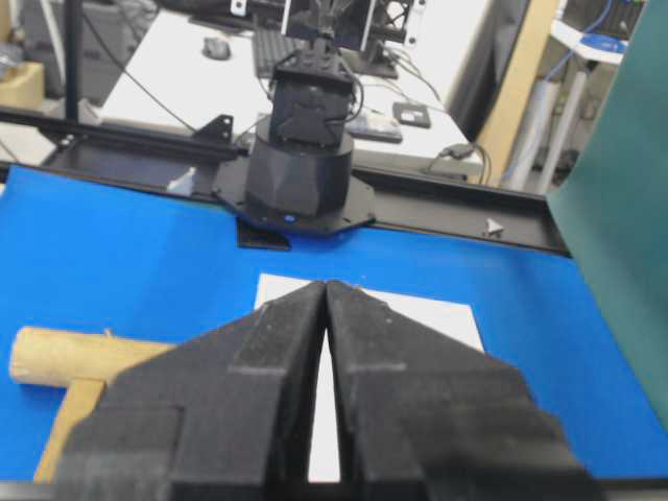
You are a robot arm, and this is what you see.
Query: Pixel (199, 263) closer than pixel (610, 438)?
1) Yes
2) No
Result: 2
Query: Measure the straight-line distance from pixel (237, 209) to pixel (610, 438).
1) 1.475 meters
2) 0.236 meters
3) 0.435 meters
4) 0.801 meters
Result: 3
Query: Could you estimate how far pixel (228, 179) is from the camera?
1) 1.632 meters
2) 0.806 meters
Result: 2
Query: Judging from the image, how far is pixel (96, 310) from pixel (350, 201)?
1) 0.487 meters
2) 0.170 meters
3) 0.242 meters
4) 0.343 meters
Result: 4
